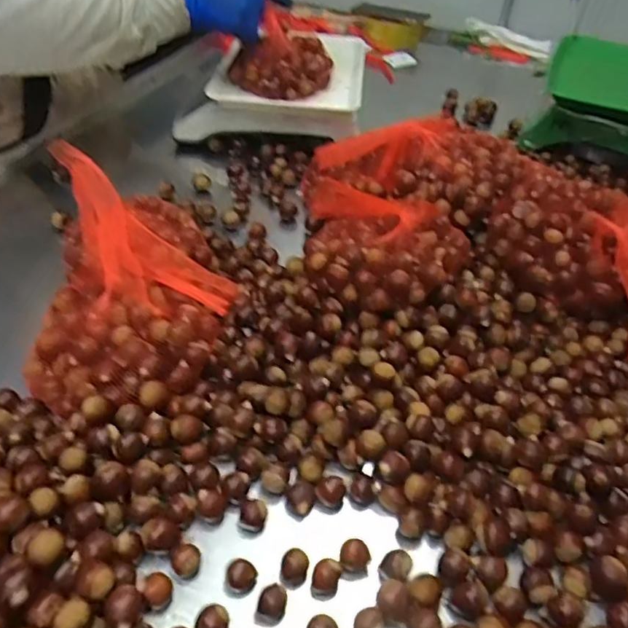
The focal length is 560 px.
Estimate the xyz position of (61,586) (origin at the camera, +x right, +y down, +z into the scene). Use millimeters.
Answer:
(-159, 172, 359)

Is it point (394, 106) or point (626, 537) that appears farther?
point (394, 106)

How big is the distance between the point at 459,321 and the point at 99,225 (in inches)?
13.52

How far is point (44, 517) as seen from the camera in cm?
38.3

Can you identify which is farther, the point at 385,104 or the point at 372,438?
the point at 385,104

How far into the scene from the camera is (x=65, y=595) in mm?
356

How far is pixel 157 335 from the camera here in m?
0.49

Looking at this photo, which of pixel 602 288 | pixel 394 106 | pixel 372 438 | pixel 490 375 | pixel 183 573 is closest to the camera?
pixel 183 573

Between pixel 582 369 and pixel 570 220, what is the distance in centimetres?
16.6

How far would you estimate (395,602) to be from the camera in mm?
368

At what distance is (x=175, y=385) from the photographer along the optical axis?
0.47 metres

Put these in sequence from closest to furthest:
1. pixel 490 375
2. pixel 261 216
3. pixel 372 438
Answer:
pixel 372 438 → pixel 490 375 → pixel 261 216

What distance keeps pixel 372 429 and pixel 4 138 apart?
61.6 cm

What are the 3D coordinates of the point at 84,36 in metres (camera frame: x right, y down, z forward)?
(-0.255, -0.310, 0.630)

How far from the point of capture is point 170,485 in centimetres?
42.1

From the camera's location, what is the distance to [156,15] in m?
0.67

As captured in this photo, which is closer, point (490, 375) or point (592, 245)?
point (490, 375)

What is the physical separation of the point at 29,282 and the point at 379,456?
1.941 ft

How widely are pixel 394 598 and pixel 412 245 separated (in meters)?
0.33

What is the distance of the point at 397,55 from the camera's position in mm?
1158

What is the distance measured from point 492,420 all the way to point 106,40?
584mm

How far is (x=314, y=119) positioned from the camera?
2.511 ft

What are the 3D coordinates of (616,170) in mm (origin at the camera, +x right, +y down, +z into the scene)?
(455, -215, 840)
